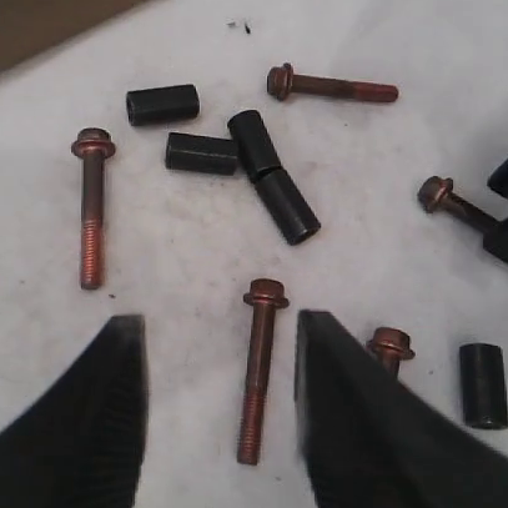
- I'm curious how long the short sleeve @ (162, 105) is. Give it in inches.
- Approx. 1.4 in.
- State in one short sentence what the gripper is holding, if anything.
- The gripper does not appear to be holding anything.
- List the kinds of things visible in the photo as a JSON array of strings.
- ["copper-coloured flanged bolts", "black cylindrical sleeves", "dark gripper fingers", "pale surface", "brown area in the top-left corner"]
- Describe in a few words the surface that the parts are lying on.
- A pale, slightly stained flat surface
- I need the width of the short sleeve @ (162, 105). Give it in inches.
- Approx. 0.6 in.
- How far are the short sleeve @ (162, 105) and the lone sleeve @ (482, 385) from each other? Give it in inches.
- Approx. 7.3 in.
